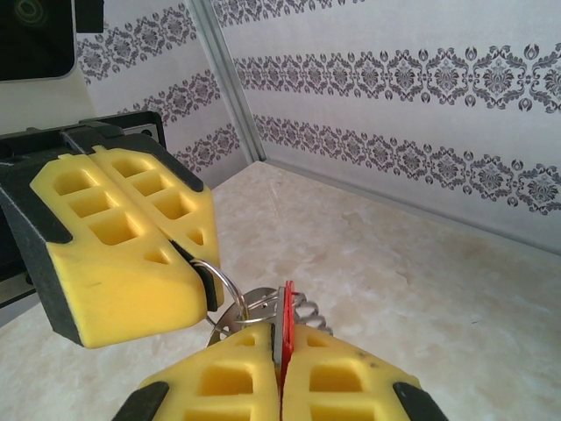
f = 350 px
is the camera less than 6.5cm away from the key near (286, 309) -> No.
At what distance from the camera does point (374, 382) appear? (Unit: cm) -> About 6.3cm from the camera.
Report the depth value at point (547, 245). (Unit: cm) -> Somewhere near 44.3cm.
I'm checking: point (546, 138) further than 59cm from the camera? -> No.
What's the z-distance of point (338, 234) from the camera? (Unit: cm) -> I'd estimate 56.2cm.
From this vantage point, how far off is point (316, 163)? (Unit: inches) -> Somewhere near 29.6in.
